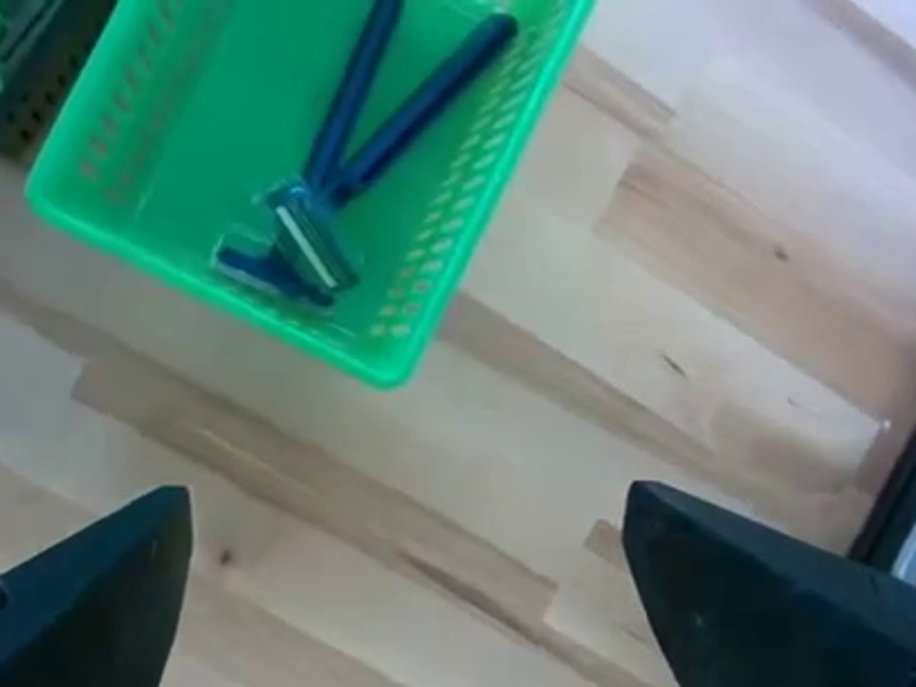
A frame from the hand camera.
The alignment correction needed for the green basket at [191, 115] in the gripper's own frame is 6.6 centimetres to the left and 5.9 centimetres up.
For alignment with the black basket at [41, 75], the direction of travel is left.
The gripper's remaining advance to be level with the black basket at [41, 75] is 12.2 centimetres.
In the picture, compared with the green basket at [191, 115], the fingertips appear lower.
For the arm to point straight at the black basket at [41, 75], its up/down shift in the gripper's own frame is 6.9 centimetres up.
